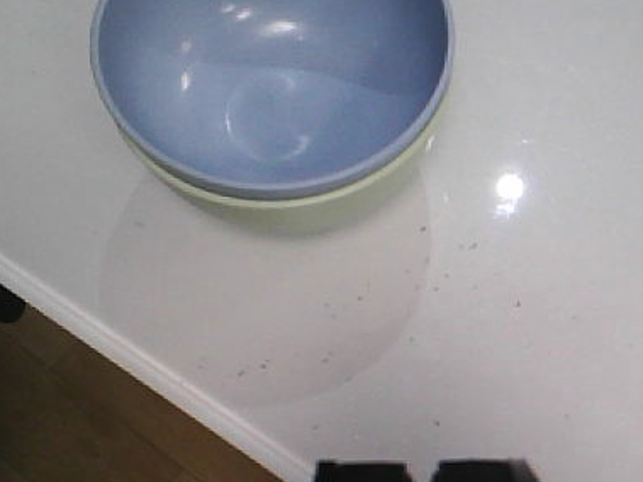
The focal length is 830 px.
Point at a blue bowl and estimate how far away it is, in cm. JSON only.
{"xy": [273, 48], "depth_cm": 37.2}
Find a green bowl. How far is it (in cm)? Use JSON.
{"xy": [277, 196], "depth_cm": 29.6}
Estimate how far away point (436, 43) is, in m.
0.330
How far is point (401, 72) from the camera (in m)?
0.352
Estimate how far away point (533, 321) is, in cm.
34.4
